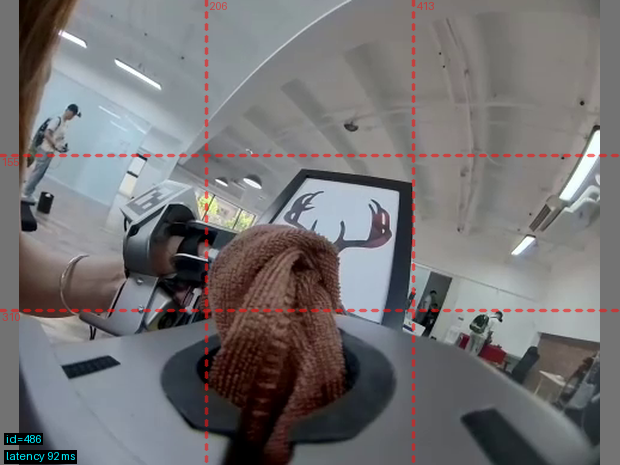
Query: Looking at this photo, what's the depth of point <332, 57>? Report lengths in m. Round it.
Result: 0.9 m from the camera.
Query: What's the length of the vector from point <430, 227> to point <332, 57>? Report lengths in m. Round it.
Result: roughly 6.4 m
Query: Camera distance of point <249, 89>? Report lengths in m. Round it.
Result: 1.4 m, roughly.
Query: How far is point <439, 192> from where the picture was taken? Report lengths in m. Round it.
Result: The camera is 3.9 m from point <439, 192>.
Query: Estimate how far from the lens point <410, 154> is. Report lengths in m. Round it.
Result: Looks like 3.3 m.
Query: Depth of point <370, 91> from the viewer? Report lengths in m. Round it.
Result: It's roughly 2.4 m from the lens.
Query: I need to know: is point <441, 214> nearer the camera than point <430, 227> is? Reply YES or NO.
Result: YES.
